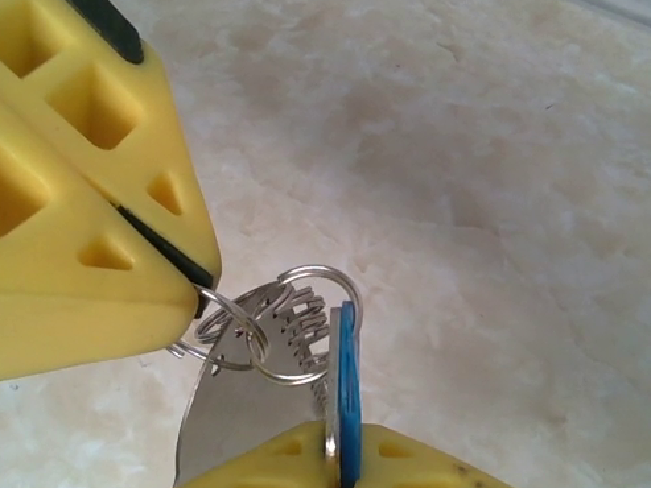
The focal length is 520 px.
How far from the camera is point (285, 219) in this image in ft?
1.242

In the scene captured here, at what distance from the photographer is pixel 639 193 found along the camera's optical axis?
36.8 cm

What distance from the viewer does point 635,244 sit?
349 millimetres

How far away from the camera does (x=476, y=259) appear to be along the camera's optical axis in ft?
1.157

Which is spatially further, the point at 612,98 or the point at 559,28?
the point at 559,28

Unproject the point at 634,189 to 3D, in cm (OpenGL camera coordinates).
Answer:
(22.5, 4.0, -37.0)

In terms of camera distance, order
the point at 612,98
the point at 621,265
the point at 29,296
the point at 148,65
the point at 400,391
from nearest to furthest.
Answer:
the point at 29,296
the point at 148,65
the point at 400,391
the point at 621,265
the point at 612,98

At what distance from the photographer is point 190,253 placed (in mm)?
75

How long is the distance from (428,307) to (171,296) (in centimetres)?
28.4

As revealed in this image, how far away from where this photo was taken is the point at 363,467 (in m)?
0.073

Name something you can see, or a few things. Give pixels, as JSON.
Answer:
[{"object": "keyring", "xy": [266, 347]}]

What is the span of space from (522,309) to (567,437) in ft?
0.267

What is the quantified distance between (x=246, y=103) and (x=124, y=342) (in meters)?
0.386

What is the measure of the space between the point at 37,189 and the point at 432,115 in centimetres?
38.4

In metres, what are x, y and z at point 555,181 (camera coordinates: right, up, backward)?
(0.170, 0.046, -0.378)

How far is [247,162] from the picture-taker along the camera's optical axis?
406 millimetres

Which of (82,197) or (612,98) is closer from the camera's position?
(82,197)

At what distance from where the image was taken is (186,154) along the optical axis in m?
0.081
